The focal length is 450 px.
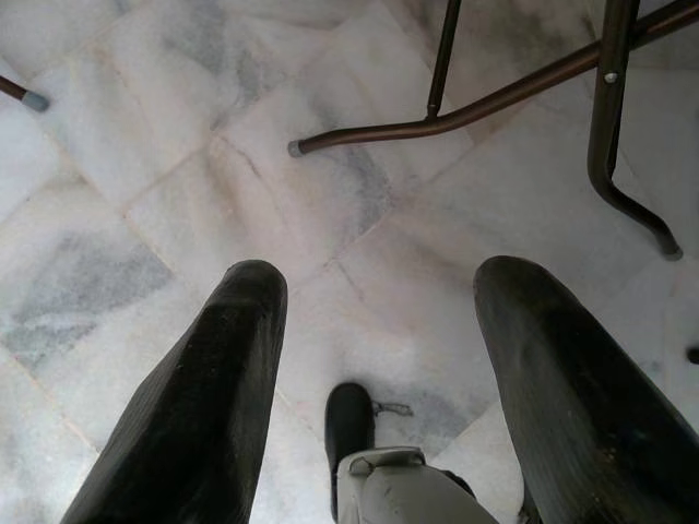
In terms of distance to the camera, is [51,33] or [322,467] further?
[51,33]

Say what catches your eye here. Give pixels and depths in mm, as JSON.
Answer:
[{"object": "white marble floor", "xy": [141, 164], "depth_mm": 703}, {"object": "table legs", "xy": [496, 99], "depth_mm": 492}]

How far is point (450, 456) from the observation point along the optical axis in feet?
2.129

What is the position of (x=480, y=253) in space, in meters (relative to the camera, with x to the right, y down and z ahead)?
(0.197, -0.013, 0.700)

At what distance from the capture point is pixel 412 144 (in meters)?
0.726

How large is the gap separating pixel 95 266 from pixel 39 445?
0.868 ft

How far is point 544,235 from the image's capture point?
2.333ft

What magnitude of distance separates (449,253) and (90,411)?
0.582 metres

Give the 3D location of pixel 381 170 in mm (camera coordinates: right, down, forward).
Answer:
(44, -147, 716)

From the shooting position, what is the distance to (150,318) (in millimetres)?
663

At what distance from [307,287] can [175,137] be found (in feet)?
1.070

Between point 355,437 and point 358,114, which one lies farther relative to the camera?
point 358,114

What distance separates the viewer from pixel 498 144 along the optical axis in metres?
0.733

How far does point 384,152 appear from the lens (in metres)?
0.722

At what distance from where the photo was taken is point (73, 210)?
68.6 centimetres

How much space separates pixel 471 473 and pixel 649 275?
422 mm

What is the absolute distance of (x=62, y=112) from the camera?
2.341 ft

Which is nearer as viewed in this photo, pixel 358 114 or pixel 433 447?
pixel 433 447
